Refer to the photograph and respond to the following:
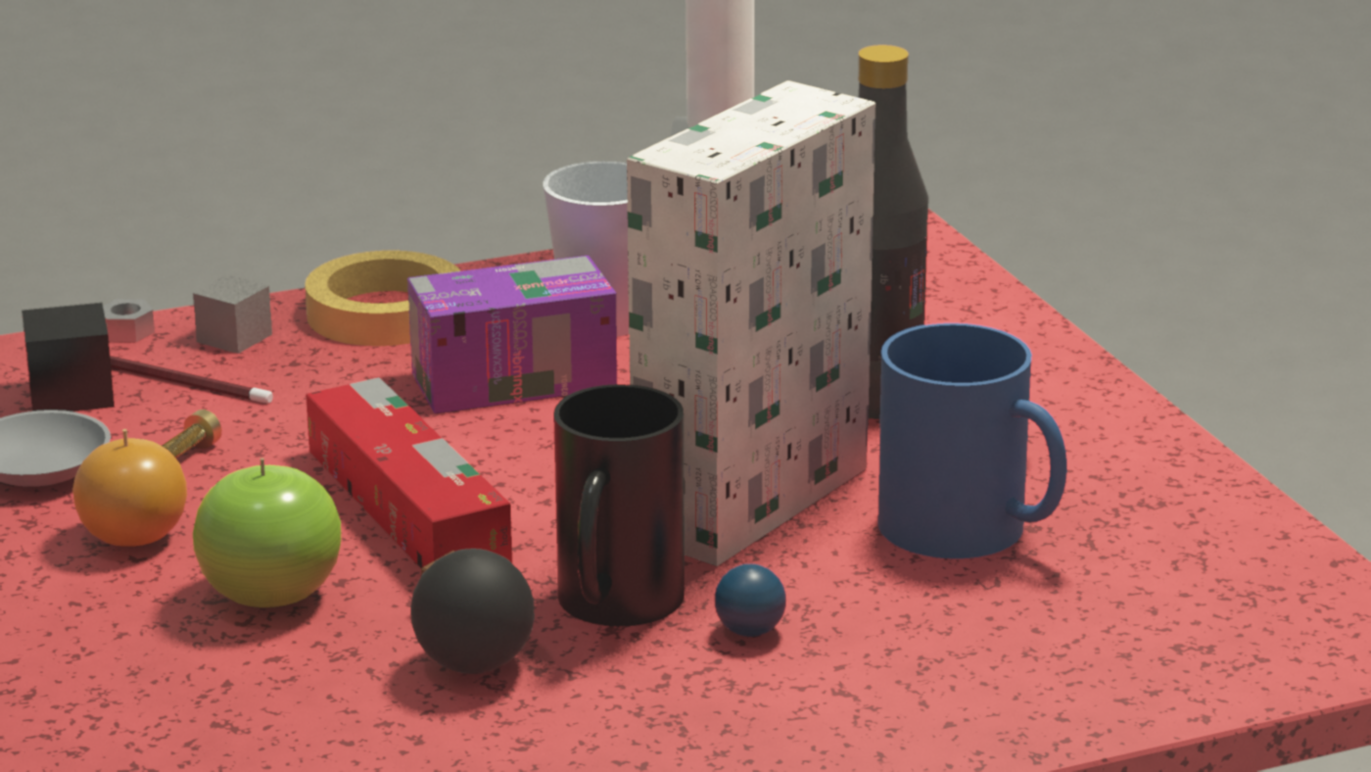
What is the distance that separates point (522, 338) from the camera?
2.000 meters

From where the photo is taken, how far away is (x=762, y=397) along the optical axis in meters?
1.813

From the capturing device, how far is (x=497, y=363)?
200.2cm

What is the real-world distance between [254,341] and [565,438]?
43.7 centimetres

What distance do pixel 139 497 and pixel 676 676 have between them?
1.101 feet

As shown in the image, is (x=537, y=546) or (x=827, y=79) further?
(x=827, y=79)

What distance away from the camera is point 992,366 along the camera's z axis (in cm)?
185.8

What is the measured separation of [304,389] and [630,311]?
0.329 m

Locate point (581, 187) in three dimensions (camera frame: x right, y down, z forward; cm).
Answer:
(-7.0, -13.2, 212.3)

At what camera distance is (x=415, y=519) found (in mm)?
1809

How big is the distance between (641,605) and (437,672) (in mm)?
122

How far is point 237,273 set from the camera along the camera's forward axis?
403.3 cm

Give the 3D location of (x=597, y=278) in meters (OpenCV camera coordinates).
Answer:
(-0.056, -0.068, 2.025)

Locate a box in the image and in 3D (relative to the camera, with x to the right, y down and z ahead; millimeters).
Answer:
[757,305], at (40, -45, 1783)

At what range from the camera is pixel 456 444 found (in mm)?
1965

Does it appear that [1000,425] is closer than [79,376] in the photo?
Yes

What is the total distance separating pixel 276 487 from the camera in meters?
1.750
